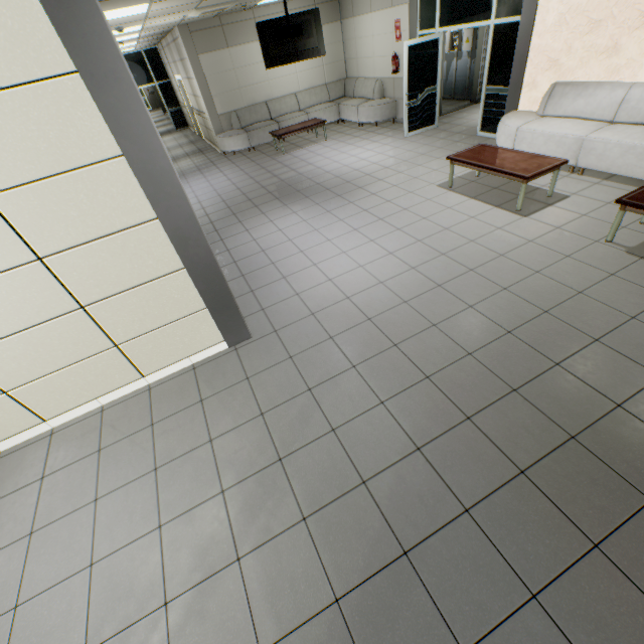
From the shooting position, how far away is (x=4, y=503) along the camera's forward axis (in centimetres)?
282

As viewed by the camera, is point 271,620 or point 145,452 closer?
point 271,620

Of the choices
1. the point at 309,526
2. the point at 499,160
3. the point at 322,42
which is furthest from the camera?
the point at 322,42

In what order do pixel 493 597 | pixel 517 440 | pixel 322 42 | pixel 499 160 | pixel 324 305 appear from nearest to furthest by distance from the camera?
pixel 493 597
pixel 517 440
pixel 324 305
pixel 499 160
pixel 322 42

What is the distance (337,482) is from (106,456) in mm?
2191

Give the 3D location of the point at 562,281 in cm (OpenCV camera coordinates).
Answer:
(270, -46, 360)

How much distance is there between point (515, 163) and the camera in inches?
191

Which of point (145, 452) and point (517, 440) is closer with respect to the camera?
point (517, 440)

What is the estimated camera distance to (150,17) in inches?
250

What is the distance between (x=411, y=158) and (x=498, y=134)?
1774 mm

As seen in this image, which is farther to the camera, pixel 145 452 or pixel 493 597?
pixel 145 452

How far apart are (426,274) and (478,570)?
10.1 feet

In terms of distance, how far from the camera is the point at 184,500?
2559 millimetres

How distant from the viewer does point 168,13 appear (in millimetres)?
6395

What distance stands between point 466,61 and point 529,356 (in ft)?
36.5

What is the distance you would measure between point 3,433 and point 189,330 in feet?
6.60

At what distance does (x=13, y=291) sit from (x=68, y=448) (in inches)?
62.1

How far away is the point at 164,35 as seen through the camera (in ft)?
35.3

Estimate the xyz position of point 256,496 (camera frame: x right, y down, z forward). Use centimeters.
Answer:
(-51, 135, 248)

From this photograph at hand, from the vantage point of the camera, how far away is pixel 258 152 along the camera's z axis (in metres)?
10.3

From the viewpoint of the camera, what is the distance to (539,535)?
2.00 metres

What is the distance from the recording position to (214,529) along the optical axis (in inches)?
93.0

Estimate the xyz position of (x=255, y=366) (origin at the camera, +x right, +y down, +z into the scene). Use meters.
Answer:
(-0.72, 0.48, 3.48)
